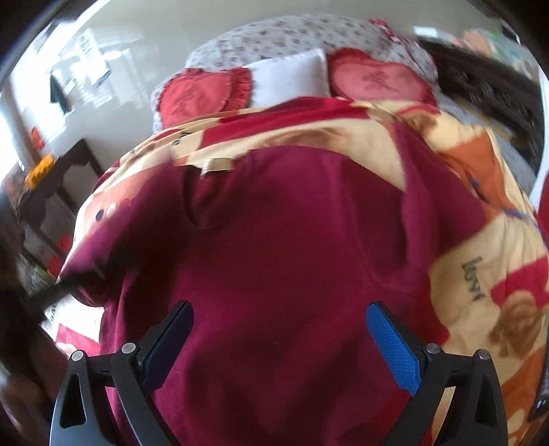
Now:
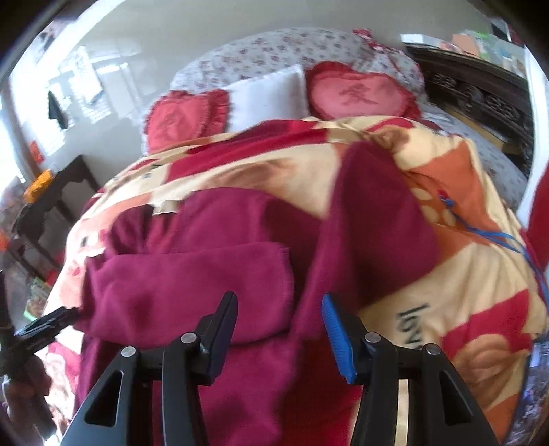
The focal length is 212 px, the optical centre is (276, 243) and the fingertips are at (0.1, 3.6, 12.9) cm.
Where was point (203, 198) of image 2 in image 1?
[266, 156]
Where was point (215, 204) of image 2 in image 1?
[280, 161]
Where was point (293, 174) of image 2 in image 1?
[351, 142]
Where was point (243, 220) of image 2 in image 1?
[318, 175]
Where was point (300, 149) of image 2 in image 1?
[348, 121]
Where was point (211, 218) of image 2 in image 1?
[280, 173]
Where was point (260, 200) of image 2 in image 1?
[334, 158]
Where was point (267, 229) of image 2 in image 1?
[346, 185]
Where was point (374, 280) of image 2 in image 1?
[445, 233]
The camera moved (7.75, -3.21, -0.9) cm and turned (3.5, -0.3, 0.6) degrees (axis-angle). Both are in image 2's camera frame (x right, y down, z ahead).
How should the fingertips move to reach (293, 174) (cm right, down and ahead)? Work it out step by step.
In image 1: (351, 142)
Lens distortion: too large to triangulate
Estimated depth: about 26.0 cm
Right of the camera: about 2.2 cm
Down from the camera: about -8.9 cm
Offset = (right, down, depth) - fingertips = (2.2, -8.9, 26.0) - (0.1, 3.6, 12.9) = (2.1, -12.5, 13.1) cm
Would closing now pinch that exact spot? no
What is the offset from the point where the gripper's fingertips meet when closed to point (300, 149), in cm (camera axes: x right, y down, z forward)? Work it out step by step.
In image 1: (348, 121)
Lens distortion: too large to triangulate
Estimated depth: about 29.6 cm
Right of the camera: about 3.7 cm
Down from the camera: about -14.3 cm
Offset = (right, down, depth) - fingertips = (3.7, -14.3, 29.6) - (0.1, 3.6, 12.9) = (3.6, -17.9, 16.7) cm
Would closing now pinch that exact spot? no
